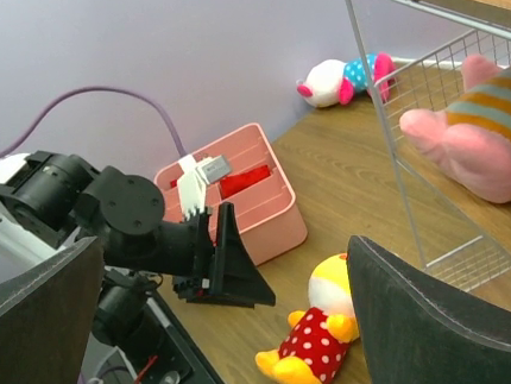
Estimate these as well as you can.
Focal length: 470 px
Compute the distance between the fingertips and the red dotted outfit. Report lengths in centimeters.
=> Around 41.3 centimeters
